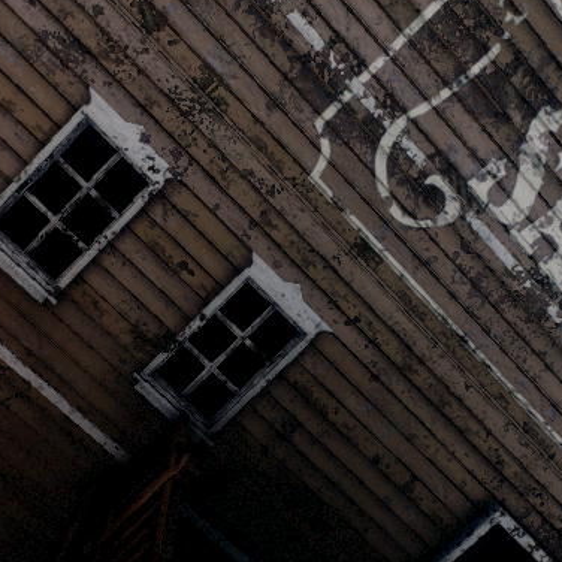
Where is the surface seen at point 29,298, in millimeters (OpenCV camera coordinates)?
(-2337, 165, 4238)

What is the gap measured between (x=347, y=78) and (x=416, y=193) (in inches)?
47.6

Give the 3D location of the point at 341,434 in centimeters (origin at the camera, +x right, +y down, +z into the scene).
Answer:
(59, 155, 485)

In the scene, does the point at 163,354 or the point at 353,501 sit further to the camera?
the point at 353,501

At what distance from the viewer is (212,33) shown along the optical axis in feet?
13.5

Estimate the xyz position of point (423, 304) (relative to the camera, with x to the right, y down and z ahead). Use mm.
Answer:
(1363, 234, 4763)

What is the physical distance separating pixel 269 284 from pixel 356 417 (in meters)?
1.62

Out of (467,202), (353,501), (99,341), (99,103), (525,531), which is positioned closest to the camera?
(99,103)

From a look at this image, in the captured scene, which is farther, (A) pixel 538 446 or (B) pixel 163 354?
(A) pixel 538 446

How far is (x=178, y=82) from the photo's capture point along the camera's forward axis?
13.6 ft

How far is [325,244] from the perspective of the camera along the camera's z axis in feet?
14.8

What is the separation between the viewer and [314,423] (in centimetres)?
479

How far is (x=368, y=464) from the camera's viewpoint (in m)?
4.94

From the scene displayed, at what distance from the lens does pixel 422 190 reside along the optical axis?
15.0 feet

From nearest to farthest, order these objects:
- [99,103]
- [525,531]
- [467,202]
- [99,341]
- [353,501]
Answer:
[99,103]
[99,341]
[467,202]
[353,501]
[525,531]

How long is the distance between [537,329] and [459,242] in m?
1.21

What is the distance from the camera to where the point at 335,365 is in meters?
4.72

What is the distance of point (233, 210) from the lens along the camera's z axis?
438 centimetres

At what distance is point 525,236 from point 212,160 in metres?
3.04

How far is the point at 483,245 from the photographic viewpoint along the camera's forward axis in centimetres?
474

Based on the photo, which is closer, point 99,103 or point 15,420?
point 99,103

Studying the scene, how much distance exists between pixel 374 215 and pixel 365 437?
2.21 meters

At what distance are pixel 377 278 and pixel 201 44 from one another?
8.66 feet
